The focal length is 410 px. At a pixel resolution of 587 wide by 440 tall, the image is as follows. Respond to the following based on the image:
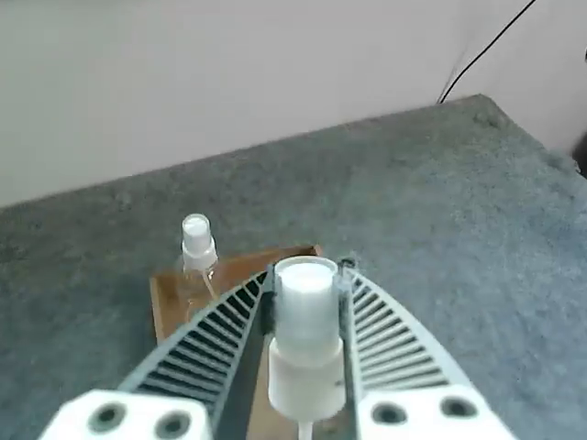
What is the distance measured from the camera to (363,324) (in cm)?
10.2

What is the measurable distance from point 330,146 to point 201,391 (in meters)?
0.505

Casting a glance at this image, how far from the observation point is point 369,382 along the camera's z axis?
85 millimetres

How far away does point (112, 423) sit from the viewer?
74 millimetres

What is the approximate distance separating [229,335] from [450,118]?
2.084ft

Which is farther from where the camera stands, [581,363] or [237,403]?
[581,363]

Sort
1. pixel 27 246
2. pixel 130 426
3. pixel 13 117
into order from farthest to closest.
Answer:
pixel 27 246
pixel 13 117
pixel 130 426

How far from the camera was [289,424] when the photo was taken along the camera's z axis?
32.6 centimetres

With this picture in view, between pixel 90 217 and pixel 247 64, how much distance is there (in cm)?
23.3

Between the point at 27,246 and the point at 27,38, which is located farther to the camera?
the point at 27,246

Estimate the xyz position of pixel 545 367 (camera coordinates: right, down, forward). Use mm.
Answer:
(238, 140, 391)

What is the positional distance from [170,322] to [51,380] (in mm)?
99

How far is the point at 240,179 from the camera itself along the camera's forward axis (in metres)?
0.501

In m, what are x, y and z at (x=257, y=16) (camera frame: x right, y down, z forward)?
(-0.036, -0.203, 0.417)

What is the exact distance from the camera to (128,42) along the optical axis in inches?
14.73

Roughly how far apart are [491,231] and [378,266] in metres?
0.161

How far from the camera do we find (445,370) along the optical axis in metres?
0.087

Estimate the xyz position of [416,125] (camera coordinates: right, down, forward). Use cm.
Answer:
(18.7, -14.2, 62.7)

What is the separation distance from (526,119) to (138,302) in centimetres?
82.1

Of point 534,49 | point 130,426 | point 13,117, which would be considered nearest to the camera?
point 130,426

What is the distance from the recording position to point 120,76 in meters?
0.392

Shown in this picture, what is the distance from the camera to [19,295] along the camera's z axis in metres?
0.372

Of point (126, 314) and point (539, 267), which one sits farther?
point (539, 267)
